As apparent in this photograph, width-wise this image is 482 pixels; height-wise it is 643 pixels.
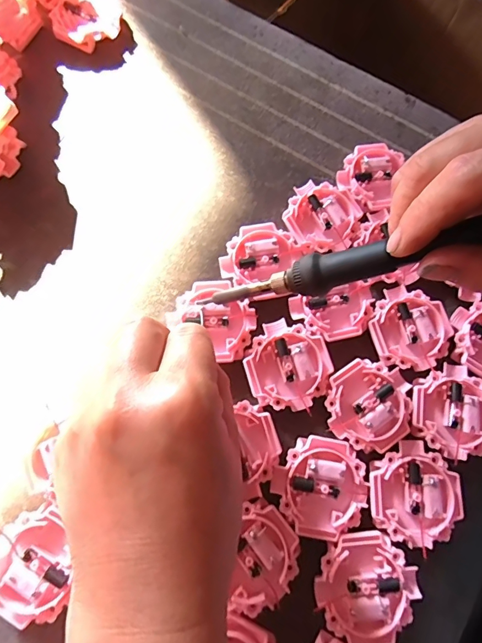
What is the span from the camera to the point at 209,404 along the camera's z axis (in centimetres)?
16.7

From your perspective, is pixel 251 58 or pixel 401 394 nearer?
pixel 401 394

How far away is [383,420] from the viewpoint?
24.7 cm

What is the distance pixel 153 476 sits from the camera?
0.160m

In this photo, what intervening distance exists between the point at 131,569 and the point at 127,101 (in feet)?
1.021

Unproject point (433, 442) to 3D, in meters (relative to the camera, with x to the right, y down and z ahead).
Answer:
(0.118, 0.072, 0.247)

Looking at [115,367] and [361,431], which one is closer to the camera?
[115,367]

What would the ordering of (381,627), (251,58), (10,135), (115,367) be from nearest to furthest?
(115,367)
(381,627)
(10,135)
(251,58)

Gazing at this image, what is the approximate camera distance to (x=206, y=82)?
322 mm

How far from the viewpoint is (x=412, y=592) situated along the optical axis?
231 mm

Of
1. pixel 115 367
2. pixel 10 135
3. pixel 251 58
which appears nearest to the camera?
pixel 115 367

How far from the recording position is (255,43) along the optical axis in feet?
1.083

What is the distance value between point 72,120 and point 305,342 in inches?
9.63

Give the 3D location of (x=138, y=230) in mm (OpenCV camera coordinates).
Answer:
(-71, -65, 292)

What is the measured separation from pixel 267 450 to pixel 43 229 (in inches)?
8.41

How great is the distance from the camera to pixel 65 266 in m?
0.288

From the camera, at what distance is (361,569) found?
0.780ft

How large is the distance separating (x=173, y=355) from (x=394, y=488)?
0.158 meters

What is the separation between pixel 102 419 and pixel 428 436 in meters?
0.189

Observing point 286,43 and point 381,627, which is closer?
point 381,627

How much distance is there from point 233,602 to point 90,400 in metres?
0.141

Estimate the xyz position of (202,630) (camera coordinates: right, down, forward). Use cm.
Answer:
(-1.3, 11.0, 16.0)

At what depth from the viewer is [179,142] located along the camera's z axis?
310 millimetres
